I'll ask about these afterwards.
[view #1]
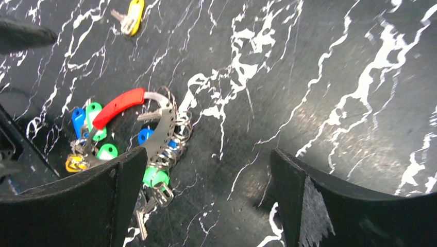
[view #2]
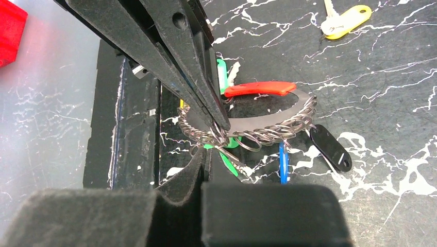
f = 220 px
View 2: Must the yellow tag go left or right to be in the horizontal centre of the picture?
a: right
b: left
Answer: b
